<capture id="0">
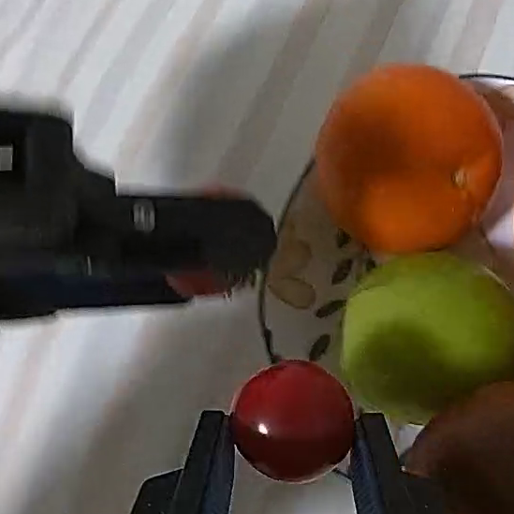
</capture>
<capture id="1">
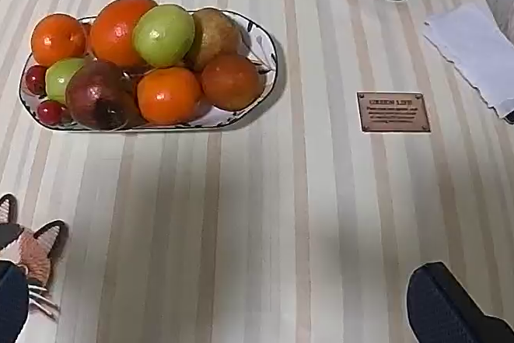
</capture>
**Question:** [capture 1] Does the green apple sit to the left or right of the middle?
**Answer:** Left.

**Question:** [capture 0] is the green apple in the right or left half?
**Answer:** Right.

